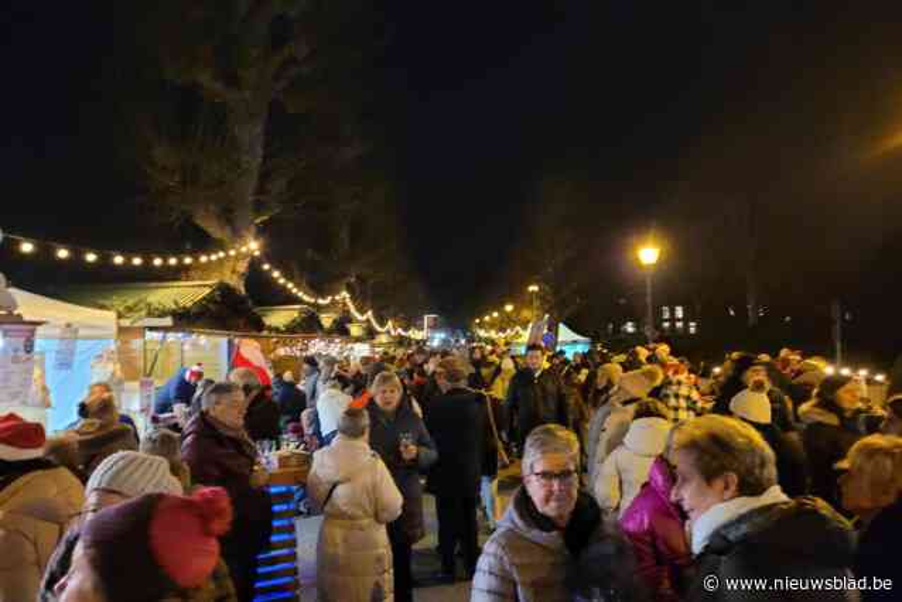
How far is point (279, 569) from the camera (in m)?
5.145
